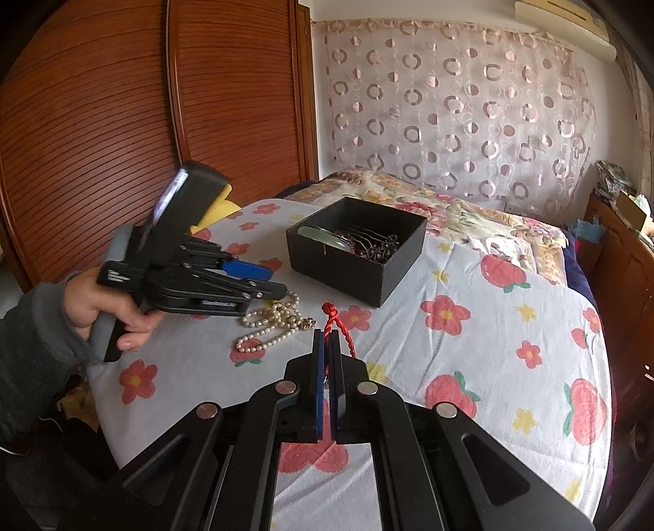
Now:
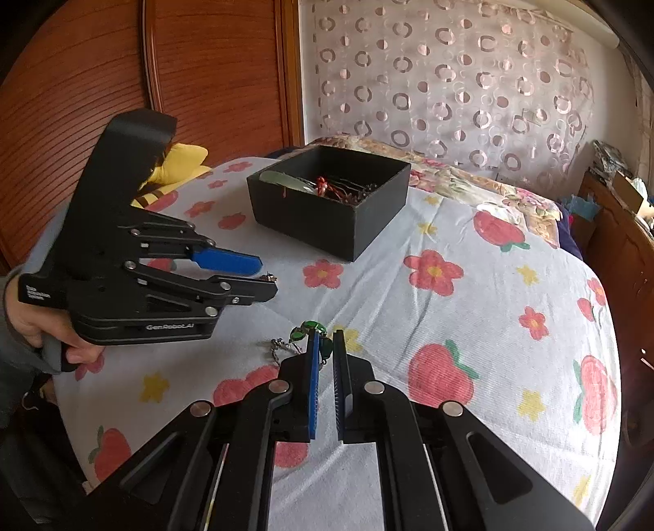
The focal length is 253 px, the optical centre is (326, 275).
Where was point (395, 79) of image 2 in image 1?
[406, 112]
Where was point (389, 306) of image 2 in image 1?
[409, 345]
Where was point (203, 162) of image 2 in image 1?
[228, 197]
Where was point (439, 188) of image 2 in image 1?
[450, 223]
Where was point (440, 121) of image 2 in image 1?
[449, 153]
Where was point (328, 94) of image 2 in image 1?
[342, 127]
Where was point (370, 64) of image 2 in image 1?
[382, 97]
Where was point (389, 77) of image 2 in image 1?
[400, 110]
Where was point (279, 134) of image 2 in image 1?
[296, 170]
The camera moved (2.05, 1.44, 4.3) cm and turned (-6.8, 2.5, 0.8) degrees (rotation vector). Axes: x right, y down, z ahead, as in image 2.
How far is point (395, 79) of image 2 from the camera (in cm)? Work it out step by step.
In image 1: (406, 112)
Lens distortion: too large to triangulate
Estimated depth ~ 142.7 cm
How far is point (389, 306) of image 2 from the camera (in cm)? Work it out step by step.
In image 1: (409, 345)
Lens distortion: too large to triangulate
Estimated depth ~ 18.3 cm
